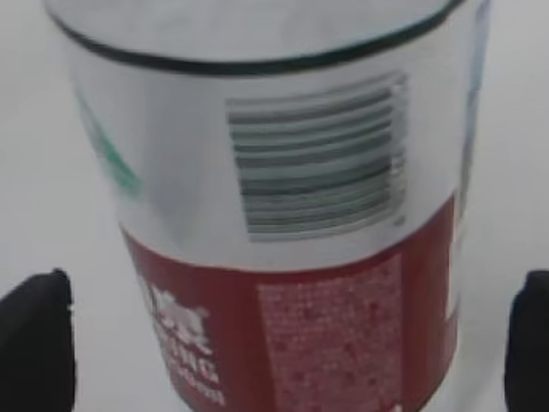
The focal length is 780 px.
Of the point at column 530, row 10 and the point at column 472, row 238, which one is farther from the camera?
The point at column 530, row 10.
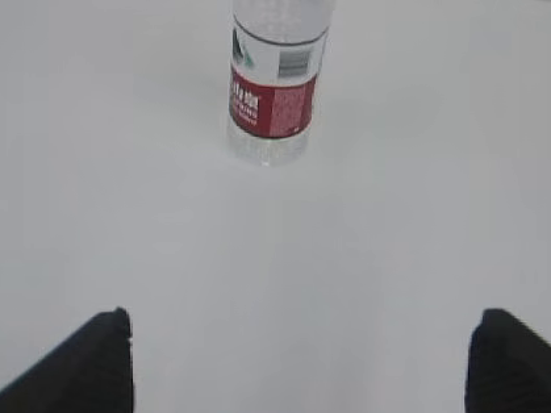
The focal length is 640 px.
Of the point at column 297, row 105 and the point at column 527, row 7, which one is farther from the camera?
The point at column 527, row 7.
